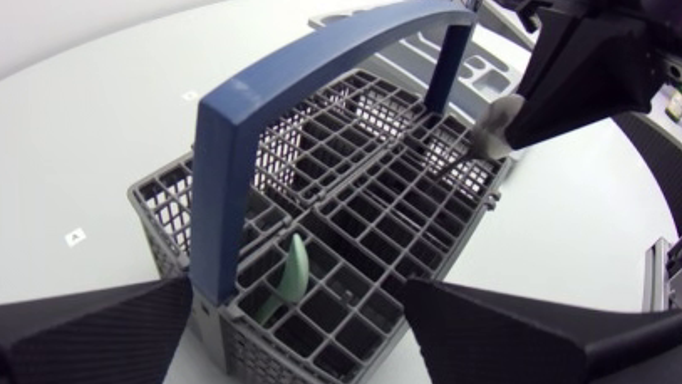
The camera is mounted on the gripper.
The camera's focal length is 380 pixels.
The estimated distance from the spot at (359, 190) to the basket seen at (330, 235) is 3.4 cm.
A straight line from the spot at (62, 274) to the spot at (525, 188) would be 51.2 cm long.
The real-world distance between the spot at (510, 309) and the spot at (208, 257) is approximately 9.9 cm.
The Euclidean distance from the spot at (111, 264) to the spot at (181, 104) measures 22.7 cm.
